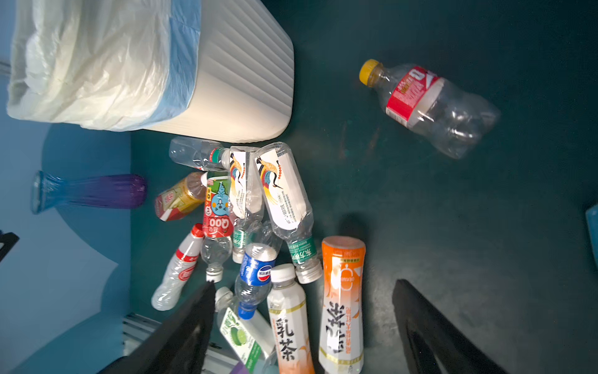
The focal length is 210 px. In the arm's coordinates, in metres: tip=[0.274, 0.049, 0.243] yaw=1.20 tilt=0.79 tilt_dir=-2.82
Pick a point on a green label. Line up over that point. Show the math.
Green label: pixel (302, 250)
Spot straight below the gripper: (389, 228)
Offset right in the picture ≈ -0.118 m
Offset up in the picture ≈ -0.033 m
Picture right, in the arm's axes = (cos(yaw), sin(yaw)) = (cos(1.20), sin(1.20)) = (0.362, 0.932)
Picture up, in the arm's axes = (-sin(yaw), cos(yaw)) = (-0.932, 0.362)
Move = offset right · picture right + offset up · picture up = -0.118 · (0.362, 0.932) + (-0.033) · (-0.932, 0.362) = (-0.012, -0.122) m
New position = tip + move = (0.274, 0.049) + (-0.012, -0.122) = (0.262, -0.073) m
Distance to move = √((-0.012)² + (-0.122)²) = 0.123 m
Already lined up (within 0.02 m)? 0.123 ≥ 0.02, so no
